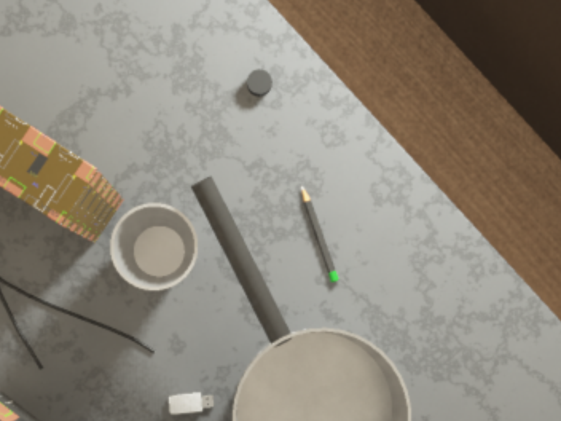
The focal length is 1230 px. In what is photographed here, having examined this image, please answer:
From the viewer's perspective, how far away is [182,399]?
1.243 meters

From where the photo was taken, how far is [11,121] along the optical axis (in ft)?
3.235

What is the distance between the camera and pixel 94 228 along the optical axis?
1.190 meters

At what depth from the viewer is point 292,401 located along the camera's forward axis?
1.252 metres

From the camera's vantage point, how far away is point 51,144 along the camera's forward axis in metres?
0.986

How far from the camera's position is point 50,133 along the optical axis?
1265mm

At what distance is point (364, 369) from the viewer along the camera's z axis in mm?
1258

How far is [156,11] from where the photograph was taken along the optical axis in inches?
50.42
